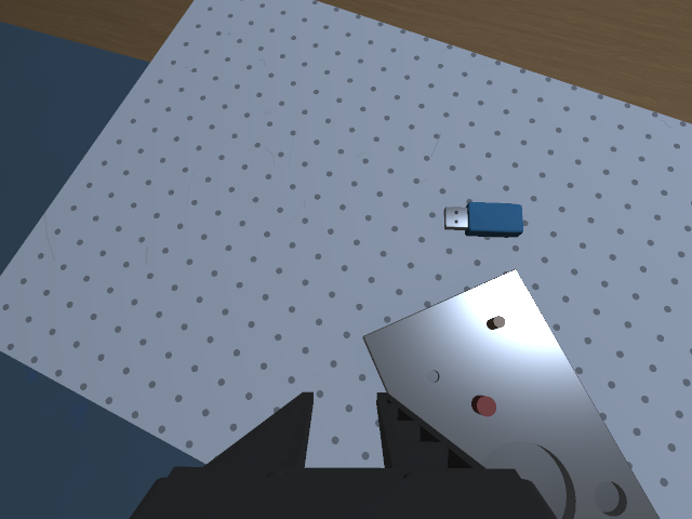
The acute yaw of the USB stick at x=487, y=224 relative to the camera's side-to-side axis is 3°.
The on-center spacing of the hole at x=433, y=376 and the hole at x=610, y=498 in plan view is 9cm.
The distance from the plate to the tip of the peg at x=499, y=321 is 1cm.
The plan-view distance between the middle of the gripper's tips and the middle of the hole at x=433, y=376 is 4cm.
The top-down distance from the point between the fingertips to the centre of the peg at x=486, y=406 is 6cm.
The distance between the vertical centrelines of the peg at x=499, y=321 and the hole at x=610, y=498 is 9cm.
